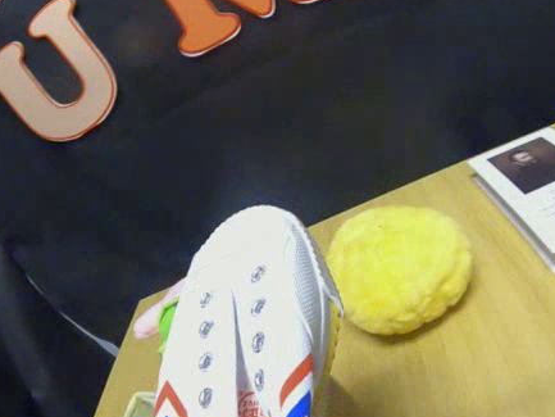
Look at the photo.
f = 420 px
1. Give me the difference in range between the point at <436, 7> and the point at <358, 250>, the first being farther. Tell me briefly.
By about 16.8 cm.
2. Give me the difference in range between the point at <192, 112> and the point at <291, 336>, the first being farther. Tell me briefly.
By about 60.2 cm.
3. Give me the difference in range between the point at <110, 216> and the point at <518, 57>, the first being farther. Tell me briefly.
By about 25.5 cm.
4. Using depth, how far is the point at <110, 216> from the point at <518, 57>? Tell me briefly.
They're about 89.5 cm apart.
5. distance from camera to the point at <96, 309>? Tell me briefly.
Depth: 101.4 cm.
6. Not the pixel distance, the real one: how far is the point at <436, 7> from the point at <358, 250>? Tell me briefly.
Close to 51.1 cm.
